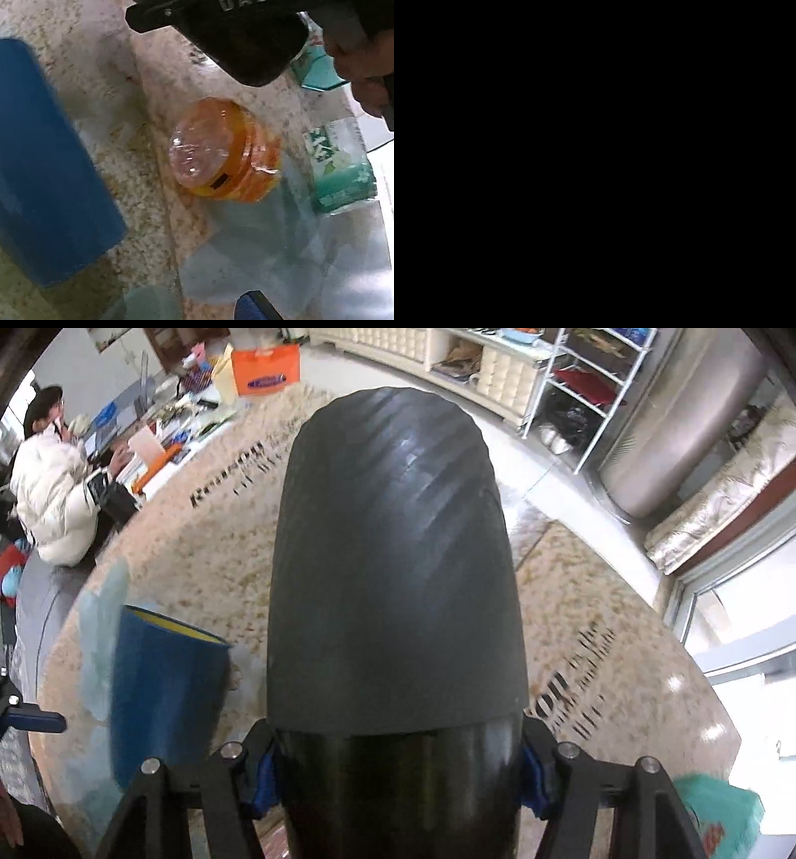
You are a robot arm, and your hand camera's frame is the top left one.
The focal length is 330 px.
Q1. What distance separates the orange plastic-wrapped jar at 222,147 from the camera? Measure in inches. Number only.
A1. 7.3

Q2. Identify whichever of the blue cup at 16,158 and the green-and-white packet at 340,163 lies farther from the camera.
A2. green-and-white packet

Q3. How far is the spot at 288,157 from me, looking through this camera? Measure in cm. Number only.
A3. 30.4

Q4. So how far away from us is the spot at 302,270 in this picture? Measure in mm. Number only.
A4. 266

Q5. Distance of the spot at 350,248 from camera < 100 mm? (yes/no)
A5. no

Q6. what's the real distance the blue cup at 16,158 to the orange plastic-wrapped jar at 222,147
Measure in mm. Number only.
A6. 108

